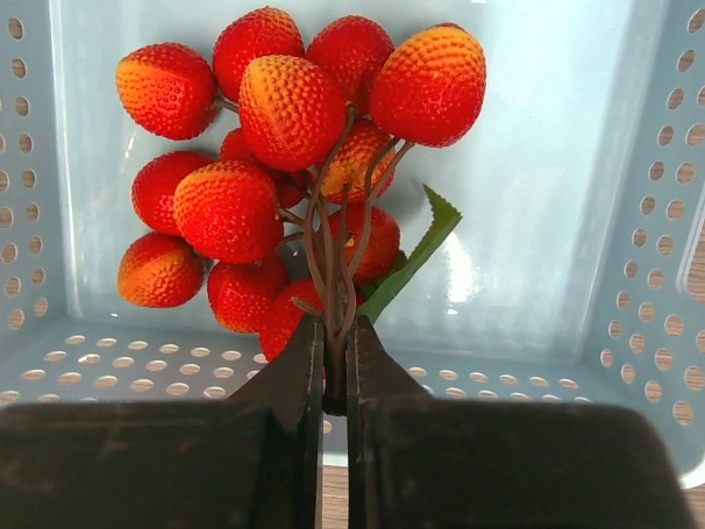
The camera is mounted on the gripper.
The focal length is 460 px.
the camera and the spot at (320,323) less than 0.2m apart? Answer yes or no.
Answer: yes
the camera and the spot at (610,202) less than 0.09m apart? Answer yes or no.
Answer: no
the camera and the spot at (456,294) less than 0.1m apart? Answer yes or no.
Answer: no
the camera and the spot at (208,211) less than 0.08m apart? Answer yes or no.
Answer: no
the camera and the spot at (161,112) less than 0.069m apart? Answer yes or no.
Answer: no
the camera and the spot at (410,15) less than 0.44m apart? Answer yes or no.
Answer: yes
